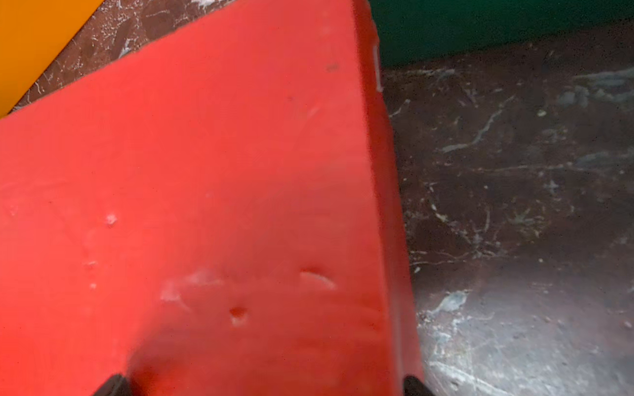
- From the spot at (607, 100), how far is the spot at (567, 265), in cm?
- 6.7 centimeters
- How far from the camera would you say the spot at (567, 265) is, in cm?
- 16.8 centimeters
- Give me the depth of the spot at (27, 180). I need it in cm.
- 11.2 centimeters
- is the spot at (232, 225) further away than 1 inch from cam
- yep
